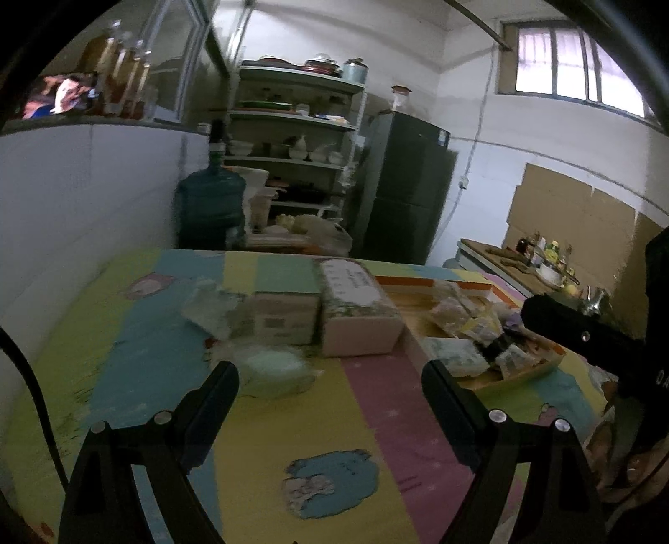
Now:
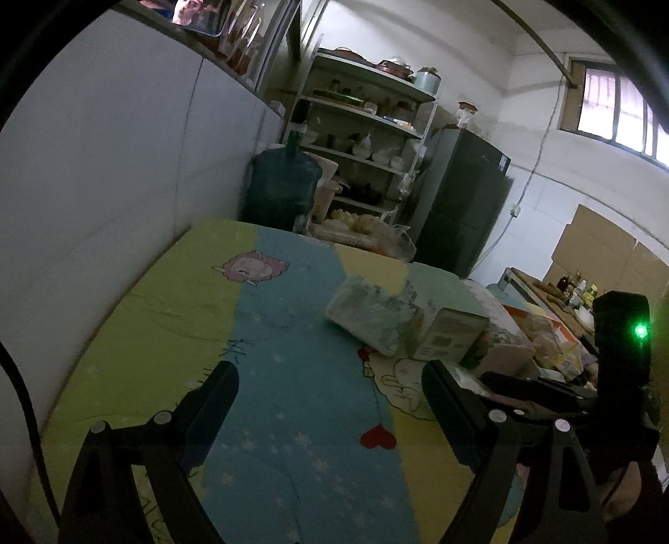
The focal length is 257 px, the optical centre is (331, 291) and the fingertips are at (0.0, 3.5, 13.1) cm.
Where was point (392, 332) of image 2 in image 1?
[224, 321]
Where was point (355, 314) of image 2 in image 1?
[199, 310]
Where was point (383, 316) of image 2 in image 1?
[217, 308]
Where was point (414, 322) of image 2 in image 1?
[244, 309]
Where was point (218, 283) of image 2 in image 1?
[120, 304]
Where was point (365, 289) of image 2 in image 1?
[205, 287]
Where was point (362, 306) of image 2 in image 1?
[203, 301]
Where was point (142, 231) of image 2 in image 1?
[68, 274]
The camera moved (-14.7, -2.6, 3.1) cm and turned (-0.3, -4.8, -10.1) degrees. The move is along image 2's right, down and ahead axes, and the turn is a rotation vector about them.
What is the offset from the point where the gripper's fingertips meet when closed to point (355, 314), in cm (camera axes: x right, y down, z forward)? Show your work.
Same point in image 1: (199, 310)
Lens distortion: too large to triangulate
Depth ≈ 23.6 cm
Right of the camera = (x - centre x) * depth / focal length = (355 - 331) * 23.6 / 257 = 2.2 cm
Down from the camera = (y - centre y) * depth / focal length = (314 - 291) * 23.6 / 257 = 2.1 cm
From the fingertips = (right, down, depth) - fingertips = (2.2, 2.1, 23.6) - (0.0, 3.5, 13.1) = (2.2, -1.4, 10.5) cm
Between the fingers? no
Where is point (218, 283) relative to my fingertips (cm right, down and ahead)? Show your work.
Same point in image 1: (120, 304)
Lens distortion: too large to triangulate
Depth ≈ 25.5 cm
Right of the camera ≈ -12.1 cm
Down from the camera ≈ -0.9 cm
From the fingertips = (right, down, depth) - fingertips = (-12.1, -0.9, 25.5) - (0.0, 3.5, 13.1) = (-12.1, -4.4, 12.4) cm
Between the fingers? no
